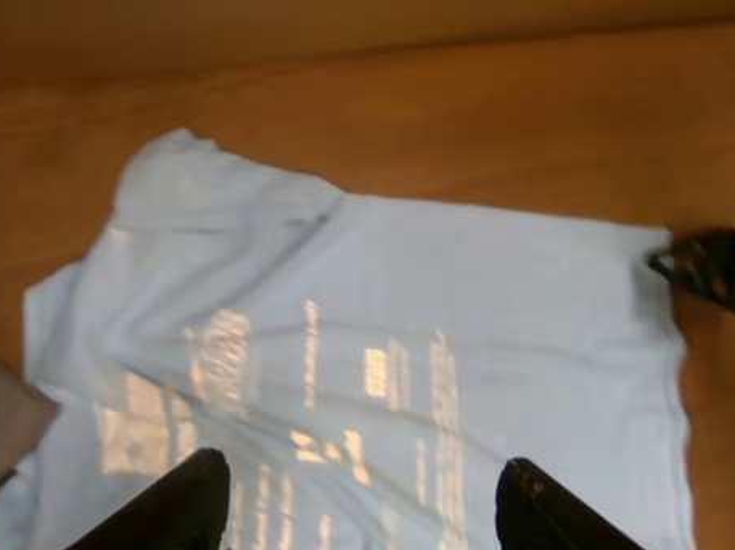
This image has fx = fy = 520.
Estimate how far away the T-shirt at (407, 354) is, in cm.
49.8
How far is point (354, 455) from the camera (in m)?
0.452
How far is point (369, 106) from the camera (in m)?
0.540
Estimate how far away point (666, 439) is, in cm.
52.9
